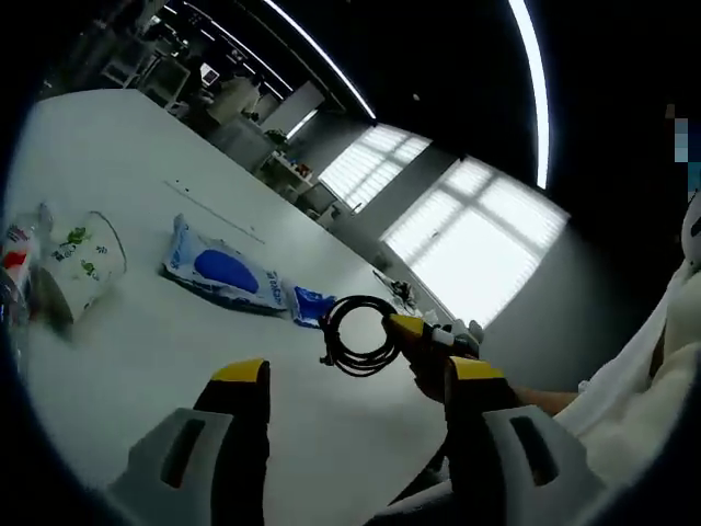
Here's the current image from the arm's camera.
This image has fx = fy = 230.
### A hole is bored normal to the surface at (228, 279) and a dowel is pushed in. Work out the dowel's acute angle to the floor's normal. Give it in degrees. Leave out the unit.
2

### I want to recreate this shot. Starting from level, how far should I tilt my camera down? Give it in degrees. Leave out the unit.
10

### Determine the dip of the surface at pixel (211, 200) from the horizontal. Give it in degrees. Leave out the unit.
0

